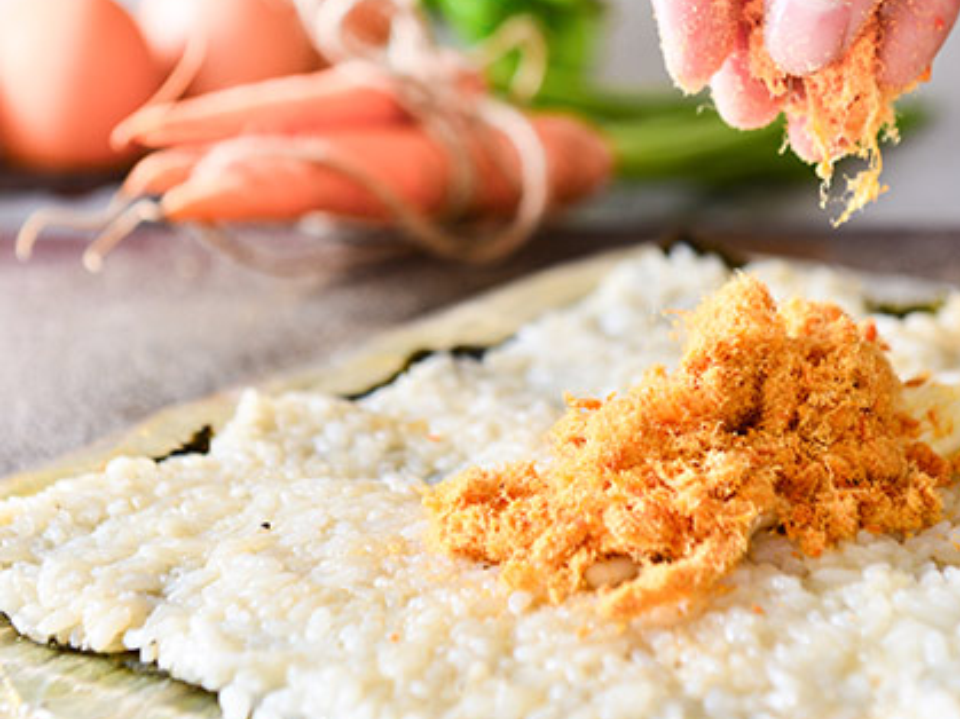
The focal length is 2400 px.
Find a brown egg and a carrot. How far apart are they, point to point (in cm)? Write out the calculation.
Brown egg: pixel (225, 19), depth: about 61.7 cm
Carrot: pixel (374, 175), depth: about 58.1 cm
Gap in the image plane: about 5.9 cm
Depth gap = 61.7 - 58.1 = 3.6 cm
Distance = sqrt(gap in the image plane^2 + depth gap^2) = sqrt(5.9^2 + 3.6^2) = 6.9 cm
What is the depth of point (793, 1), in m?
0.385
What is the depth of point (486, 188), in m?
0.607
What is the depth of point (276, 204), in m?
0.568
